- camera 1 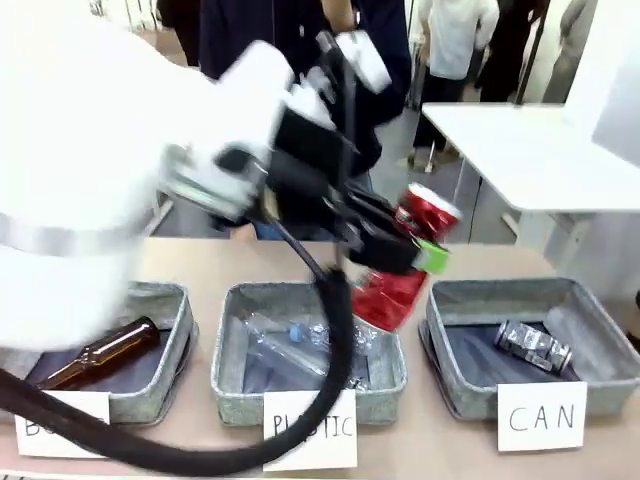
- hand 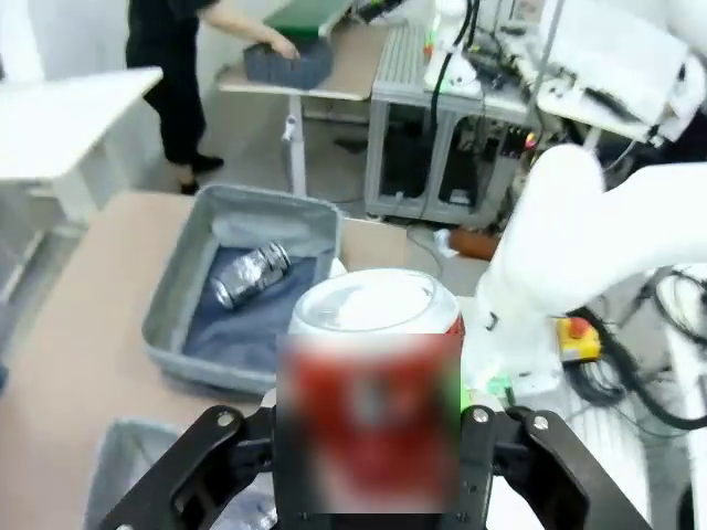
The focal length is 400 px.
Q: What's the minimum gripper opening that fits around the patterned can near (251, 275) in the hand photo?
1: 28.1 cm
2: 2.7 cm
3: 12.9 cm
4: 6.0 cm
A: 4
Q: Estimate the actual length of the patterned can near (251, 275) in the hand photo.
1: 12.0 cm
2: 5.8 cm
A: 1
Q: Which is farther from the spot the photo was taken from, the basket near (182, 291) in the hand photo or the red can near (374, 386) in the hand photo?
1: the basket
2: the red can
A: 1
